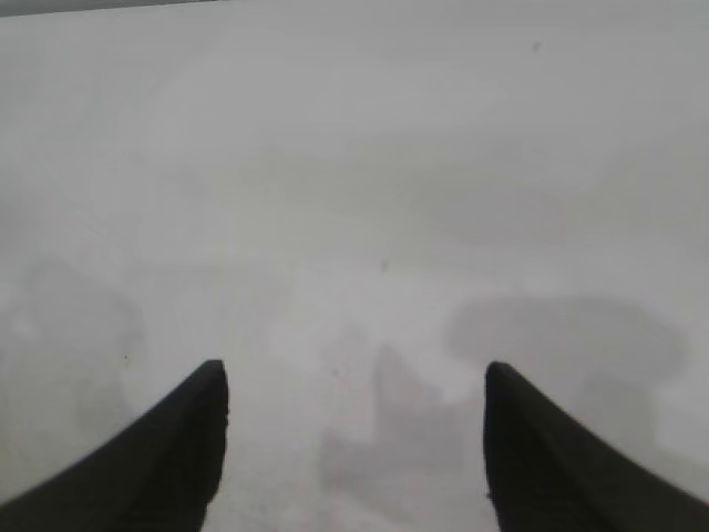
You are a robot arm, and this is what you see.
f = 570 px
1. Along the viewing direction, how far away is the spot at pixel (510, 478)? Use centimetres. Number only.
10.4
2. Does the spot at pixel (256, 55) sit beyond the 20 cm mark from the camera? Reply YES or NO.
YES.
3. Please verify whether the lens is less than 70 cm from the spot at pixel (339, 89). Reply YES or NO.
YES.
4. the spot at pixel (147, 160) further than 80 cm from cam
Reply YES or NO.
NO.
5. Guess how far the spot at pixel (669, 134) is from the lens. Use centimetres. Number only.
25.2
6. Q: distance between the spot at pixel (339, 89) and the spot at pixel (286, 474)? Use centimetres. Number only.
19.6
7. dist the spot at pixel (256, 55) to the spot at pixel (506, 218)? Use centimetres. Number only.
17.7
